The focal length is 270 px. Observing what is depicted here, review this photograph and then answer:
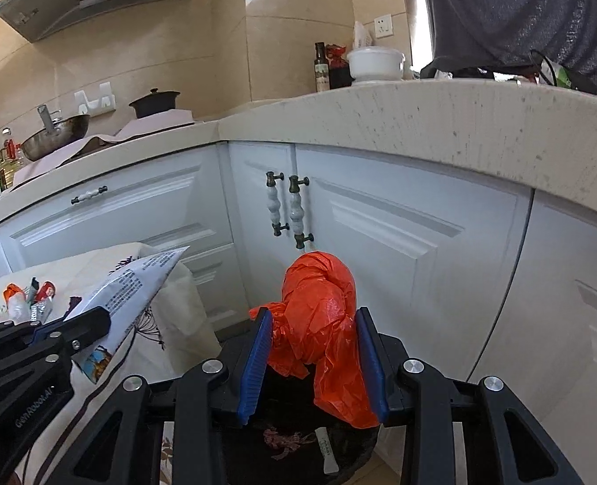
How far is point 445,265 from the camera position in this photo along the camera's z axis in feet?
0.730

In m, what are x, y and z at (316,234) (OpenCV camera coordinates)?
(0.028, -0.012, 0.424)

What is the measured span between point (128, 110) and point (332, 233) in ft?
3.787

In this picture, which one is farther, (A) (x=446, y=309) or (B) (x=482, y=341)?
(A) (x=446, y=309)

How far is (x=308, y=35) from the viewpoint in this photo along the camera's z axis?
754 mm

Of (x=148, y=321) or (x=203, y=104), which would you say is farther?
(x=203, y=104)

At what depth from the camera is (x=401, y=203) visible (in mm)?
250

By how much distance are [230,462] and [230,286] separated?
638mm

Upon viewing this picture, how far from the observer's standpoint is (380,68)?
643 mm

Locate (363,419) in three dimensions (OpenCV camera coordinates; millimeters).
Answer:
(26, 72, 92)

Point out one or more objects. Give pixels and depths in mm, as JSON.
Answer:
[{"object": "wrapper", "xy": [133, 294], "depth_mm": 157}, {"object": "crumpled orange plastic bag", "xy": [320, 307], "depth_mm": 114}]

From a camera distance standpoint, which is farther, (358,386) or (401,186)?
(401,186)

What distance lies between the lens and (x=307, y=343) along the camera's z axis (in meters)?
0.104

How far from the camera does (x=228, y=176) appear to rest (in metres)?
0.764

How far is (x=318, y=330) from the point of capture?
0.107m

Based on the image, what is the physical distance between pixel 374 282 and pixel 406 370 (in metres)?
0.266

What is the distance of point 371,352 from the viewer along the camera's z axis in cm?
8.2

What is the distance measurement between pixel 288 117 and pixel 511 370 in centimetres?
38.6
